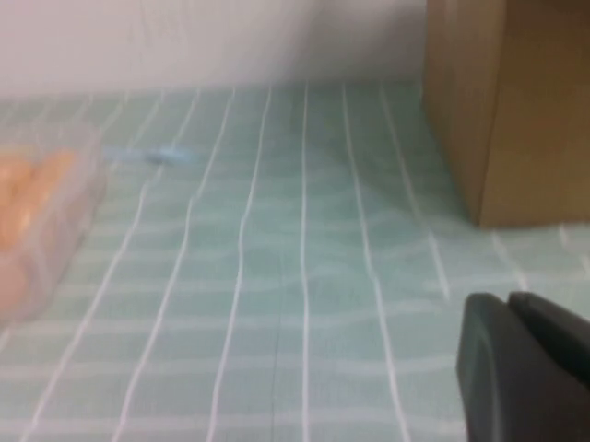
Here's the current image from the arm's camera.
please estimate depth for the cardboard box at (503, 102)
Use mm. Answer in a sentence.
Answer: From where the picture was taken, the cardboard box at (503, 102) is about 358 mm away.
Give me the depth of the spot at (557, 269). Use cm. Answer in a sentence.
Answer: Seen from the camera, the spot at (557, 269) lies at a depth of 36.3 cm.
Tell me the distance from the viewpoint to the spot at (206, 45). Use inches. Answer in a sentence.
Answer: The range from the camera to the spot at (206, 45) is 27.2 in.
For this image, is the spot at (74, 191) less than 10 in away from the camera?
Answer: no
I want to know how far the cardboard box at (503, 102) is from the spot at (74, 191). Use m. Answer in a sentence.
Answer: The distance of the cardboard box at (503, 102) from the spot at (74, 191) is about 0.303 m.
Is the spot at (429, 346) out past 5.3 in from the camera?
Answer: yes
